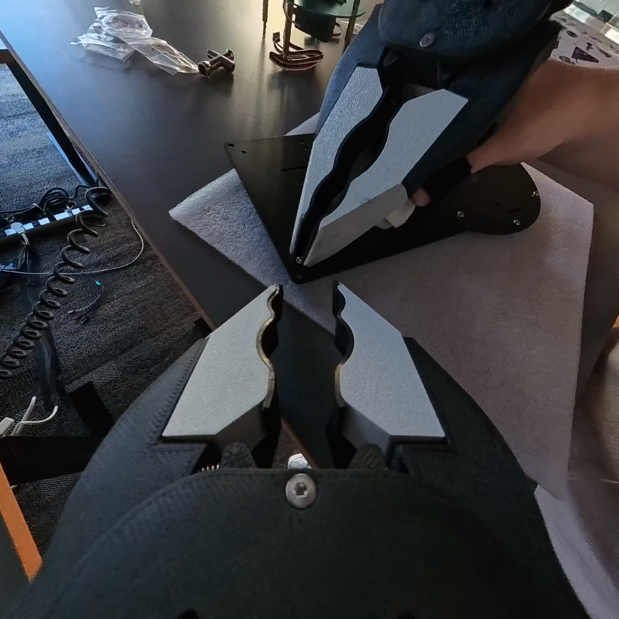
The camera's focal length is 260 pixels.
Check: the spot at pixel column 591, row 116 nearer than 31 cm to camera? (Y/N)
Y.

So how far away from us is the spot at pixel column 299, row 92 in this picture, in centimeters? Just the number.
26.2

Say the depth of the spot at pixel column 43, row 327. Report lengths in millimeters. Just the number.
605

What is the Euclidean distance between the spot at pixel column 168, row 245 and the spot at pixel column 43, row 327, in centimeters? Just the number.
70.0

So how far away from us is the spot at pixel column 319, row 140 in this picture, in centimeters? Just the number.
14.3

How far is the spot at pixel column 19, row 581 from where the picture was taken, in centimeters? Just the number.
31.6

